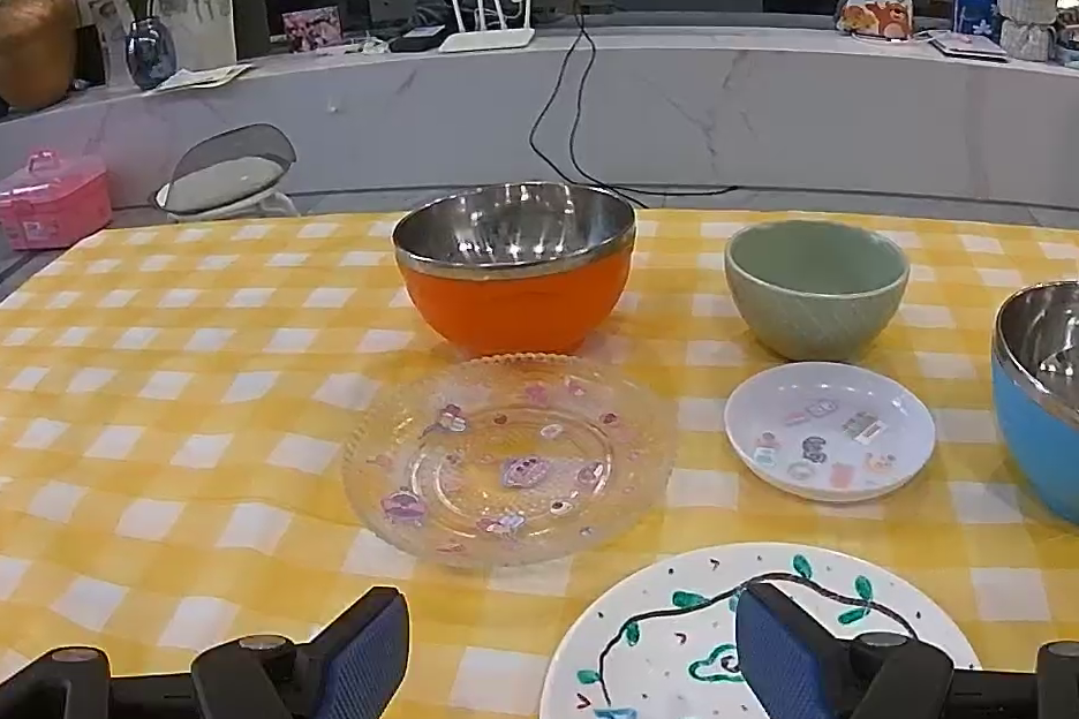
Question: Dragging the green bowl at <813, 308> to the left in the image: toward the centre or away from the centre?
Answer: toward the centre

Question: If the image were cropped to keep only x < width / 2, would the green bowl at <813, 308> be cut out?
Answer: yes

Question: Which half of the photo should I crop off to keep the small white saucer at <832, 432>, right or left?
Answer: left

